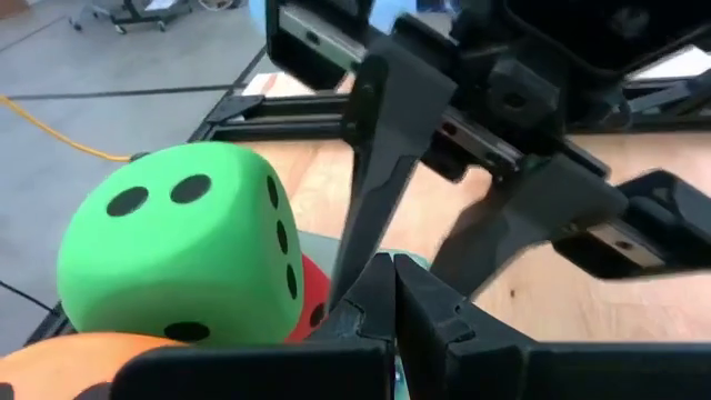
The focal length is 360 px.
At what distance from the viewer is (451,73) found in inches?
4.56

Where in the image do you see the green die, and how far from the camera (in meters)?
[179, 256], 0.118 meters

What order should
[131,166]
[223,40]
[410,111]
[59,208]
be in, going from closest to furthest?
[410,111], [131,166], [59,208], [223,40]

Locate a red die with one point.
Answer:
[317,297]

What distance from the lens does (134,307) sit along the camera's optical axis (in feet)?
0.381

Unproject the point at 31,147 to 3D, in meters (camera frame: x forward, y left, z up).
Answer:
(2.267, 2.081, 0.358)

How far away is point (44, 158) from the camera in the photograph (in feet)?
7.064

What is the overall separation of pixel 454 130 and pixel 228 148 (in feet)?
0.305

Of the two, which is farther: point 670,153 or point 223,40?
point 223,40

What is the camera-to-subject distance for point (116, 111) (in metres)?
2.419

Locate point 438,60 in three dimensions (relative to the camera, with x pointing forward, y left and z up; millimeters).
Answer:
(111, -25, 44)

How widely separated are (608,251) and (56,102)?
140.37 inches

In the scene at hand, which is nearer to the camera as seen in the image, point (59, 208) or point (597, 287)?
point (597, 287)

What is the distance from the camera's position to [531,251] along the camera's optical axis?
0.929 ft

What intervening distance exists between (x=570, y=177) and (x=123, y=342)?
13.7cm

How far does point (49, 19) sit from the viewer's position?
415.4 centimetres

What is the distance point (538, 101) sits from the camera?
0.107 meters

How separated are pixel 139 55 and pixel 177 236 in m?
3.717

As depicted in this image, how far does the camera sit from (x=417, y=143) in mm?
106
